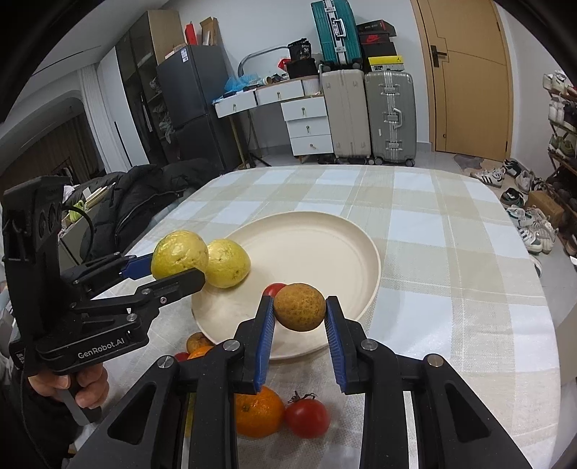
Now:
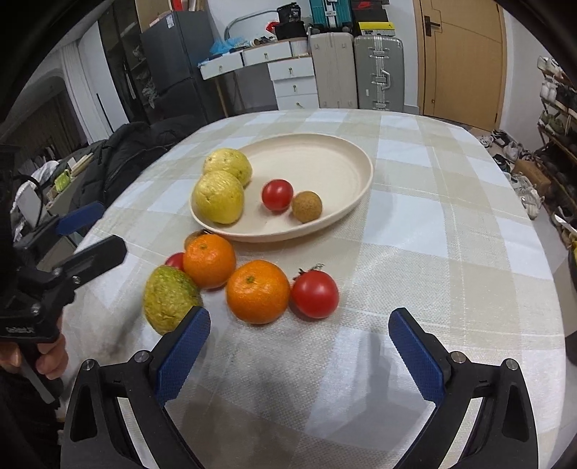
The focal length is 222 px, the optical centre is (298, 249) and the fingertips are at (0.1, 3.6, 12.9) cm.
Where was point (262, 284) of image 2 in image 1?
[256, 412]
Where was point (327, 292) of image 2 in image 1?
[318, 420]
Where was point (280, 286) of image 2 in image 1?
[274, 411]
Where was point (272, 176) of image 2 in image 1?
[272, 271]
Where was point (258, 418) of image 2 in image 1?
out of view
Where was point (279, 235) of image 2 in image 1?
[275, 357]
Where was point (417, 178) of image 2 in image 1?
[429, 265]
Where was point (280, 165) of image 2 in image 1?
[282, 252]
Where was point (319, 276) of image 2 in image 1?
[312, 406]
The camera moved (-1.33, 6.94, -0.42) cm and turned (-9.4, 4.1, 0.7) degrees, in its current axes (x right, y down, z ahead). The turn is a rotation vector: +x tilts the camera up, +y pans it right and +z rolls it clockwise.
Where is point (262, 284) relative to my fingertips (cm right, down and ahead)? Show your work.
Same point in image 1: (256, 412)
Lens distortion: too large to triangulate
Estimated depth ≈ 13.7 cm
Right of the camera = (x − centre x) × depth / focal length = (262 − 298) × 13.7 / 222 = -2.2 cm
Down from the camera = (y − centre y) × depth / focal length = (284 − 249) × 13.7 / 222 = 2.2 cm
From the fingertips = (right, down, depth) − fingertips = (-2.2, 2.2, 13.7) − (0.1, 3.6, 12.9) = (-2.3, -1.4, 0.8) cm
Is that point where the fingertips would close? maybe
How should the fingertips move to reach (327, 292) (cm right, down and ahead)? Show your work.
Same point in image 1: (318, 420)
Lens distortion: too large to triangulate
Estimated depth ≈ 13.7 cm
Right of the camera = (x − centre x) × depth / focal length = (327 − 298) × 13.7 / 222 = 1.8 cm
Down from the camera = (y − centre y) × depth / focal length = (292 − 249) × 13.7 / 222 = 2.7 cm
From the fingertips = (right, down, depth) − fingertips = (1.8, 2.7, 13.7) − (0.1, 3.6, 12.9) = (1.7, -0.9, 0.8) cm
Is that point where the fingertips would close? maybe
